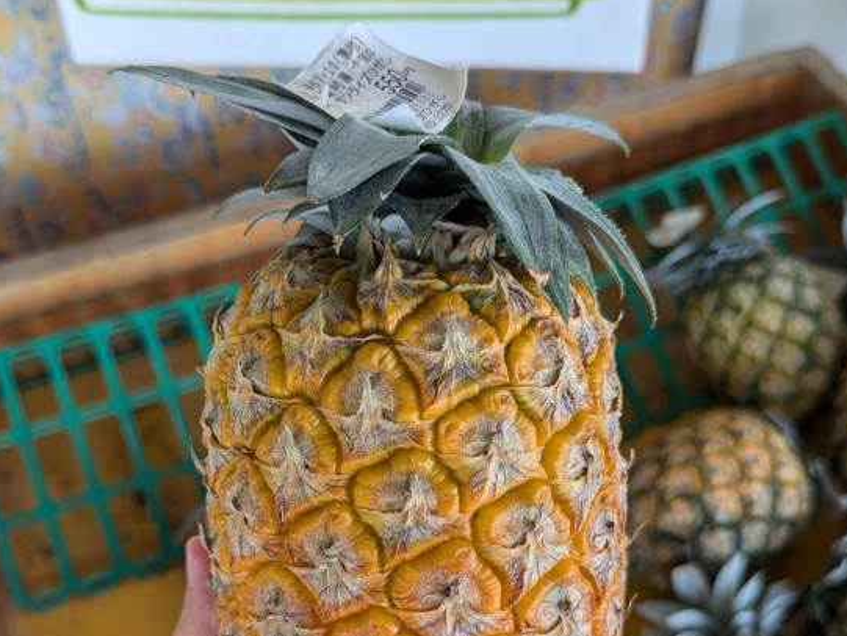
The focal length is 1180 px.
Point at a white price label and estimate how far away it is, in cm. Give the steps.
Position in the image: (381, 83)
Edges: (302, 69), (462, 102)
Apparent size = √((462 - 302)² + (102 - 69)²) = 163 px
True size ≈ 4.4 cm
Depth = focal length × true size / apparent size = 1180 × 4.4 / 163 = 31.9 cm
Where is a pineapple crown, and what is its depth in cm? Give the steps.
Position in the image: (429, 179)
Edges: (124, 71), (631, 249)
Apparent size = √((631 - 124)² + (249 - 71)²) = 537 px
True size ≈ 14.7 cm
Depth = focal length × true size / apparent size = 1180 × 14.7 / 537 = 32.3 cm
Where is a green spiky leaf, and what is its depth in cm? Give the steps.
Position in the image: (249, 99)
Edges: (116, 69), (331, 124)
Apparent size = √((331 - 116)² + (124 - 69)²) = 222 px
True size ≈ 6.3 cm
Depth = focal length × true size / apparent size = 1180 × 6.3 / 222 = 33.5 cm
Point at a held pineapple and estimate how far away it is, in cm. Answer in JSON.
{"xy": [417, 464], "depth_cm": 32.6}
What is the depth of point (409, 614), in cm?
34.3
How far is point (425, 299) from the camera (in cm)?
32.9
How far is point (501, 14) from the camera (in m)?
0.539
